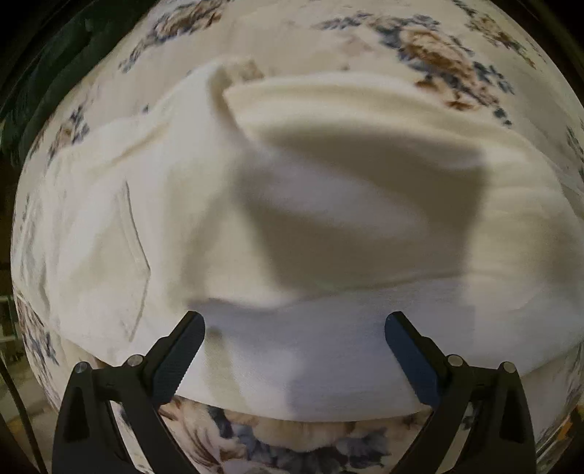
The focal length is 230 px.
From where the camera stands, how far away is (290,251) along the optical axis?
117 mm

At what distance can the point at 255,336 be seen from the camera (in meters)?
0.120

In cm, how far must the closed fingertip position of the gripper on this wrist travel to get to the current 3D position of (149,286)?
10.1

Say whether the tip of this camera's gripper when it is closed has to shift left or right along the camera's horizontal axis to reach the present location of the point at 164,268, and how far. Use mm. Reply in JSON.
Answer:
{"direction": "left", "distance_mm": 83}

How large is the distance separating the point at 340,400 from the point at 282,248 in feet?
0.317

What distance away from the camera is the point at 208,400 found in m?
0.118

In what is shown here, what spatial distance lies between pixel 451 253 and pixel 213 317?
0.147 m

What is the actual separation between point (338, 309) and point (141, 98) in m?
0.281

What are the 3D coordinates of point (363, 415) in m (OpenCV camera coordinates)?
(0.043, 0.104, 0.106)

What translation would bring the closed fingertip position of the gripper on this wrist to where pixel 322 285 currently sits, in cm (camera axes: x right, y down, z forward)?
(1.6, -1.4, -1.3)

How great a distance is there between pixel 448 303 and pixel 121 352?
0.241 metres

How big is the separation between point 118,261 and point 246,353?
0.122 metres

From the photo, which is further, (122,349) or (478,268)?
(122,349)

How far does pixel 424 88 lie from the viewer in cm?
12.4

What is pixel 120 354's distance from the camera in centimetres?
13.0

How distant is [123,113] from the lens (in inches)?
6.57

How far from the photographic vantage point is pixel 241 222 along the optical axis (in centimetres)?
11.7

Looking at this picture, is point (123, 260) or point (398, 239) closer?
point (398, 239)

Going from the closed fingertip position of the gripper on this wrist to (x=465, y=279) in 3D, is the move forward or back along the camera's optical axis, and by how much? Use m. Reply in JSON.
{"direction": "back", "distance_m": 0.023}

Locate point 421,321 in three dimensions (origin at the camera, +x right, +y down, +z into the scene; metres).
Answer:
(0.072, 0.042, 0.108)

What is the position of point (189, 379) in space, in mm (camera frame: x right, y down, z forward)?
(-70, 89, 121)

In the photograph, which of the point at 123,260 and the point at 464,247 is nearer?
the point at 464,247

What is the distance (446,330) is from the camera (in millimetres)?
104

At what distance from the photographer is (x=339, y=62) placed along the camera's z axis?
134mm

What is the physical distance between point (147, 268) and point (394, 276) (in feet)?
0.519
